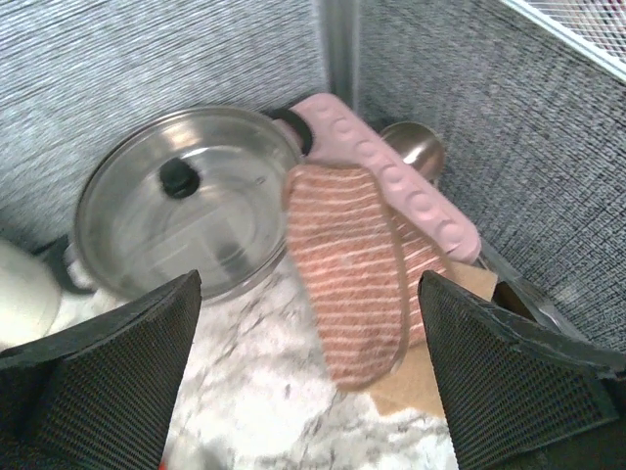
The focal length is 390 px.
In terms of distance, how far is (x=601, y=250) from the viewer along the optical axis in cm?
35.9

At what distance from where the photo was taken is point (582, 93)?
0.300 meters

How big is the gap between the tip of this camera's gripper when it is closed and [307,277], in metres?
0.244

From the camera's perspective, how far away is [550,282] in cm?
43.9

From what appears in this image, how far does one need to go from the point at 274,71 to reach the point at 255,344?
37.4cm

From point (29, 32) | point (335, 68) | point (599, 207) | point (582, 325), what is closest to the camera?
point (599, 207)

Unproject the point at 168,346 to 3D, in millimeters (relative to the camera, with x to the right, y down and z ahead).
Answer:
(-44, 33, 116)

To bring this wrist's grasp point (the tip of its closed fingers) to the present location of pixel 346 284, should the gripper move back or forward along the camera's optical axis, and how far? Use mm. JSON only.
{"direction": "forward", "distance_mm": 243}

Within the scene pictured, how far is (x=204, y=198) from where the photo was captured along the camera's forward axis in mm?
523

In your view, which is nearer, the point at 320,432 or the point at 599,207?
the point at 599,207

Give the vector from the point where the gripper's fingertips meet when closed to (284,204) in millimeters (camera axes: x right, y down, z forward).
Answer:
(-27, -53, 257)

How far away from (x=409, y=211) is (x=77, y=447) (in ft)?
1.266

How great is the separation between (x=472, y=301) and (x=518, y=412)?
3.7 centimetres

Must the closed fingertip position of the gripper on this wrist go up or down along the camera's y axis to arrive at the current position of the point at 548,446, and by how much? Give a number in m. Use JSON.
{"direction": "down", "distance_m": 0.020}

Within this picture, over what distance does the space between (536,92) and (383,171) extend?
17.1cm

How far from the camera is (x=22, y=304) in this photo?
16.38 inches

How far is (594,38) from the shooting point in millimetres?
257

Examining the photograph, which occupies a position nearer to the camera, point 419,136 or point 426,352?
point 426,352

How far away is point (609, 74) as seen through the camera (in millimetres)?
271

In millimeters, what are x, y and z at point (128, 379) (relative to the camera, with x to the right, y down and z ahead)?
(-45, 34, 92)

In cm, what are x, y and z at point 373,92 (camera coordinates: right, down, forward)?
(8.4, -21.0, 55.6)

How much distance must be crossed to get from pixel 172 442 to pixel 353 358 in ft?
0.683

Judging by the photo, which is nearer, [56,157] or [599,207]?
[599,207]

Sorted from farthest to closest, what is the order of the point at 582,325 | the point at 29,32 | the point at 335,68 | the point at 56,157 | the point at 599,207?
1. the point at 335,68
2. the point at 56,157
3. the point at 582,325
4. the point at 29,32
5. the point at 599,207

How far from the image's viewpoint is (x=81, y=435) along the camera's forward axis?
7.4 centimetres

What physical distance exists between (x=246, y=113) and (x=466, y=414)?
0.453m

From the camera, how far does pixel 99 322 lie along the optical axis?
3.73 inches
